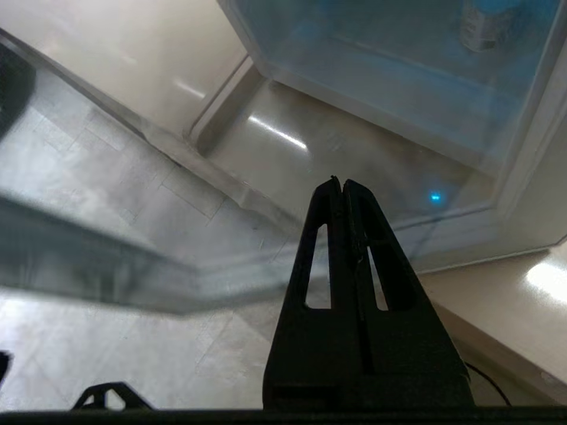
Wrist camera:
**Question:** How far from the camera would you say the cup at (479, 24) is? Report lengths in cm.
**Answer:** Depth: 33.5 centimetres.

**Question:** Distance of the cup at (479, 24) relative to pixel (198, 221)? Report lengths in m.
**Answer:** About 1.357 metres, straight-line.

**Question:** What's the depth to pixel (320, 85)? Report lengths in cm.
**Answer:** 42.7 centimetres, roughly.

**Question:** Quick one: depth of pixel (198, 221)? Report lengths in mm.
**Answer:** Roughly 1575 millimetres.

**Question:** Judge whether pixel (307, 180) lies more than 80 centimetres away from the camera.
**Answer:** No.

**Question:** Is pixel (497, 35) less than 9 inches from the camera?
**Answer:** No.

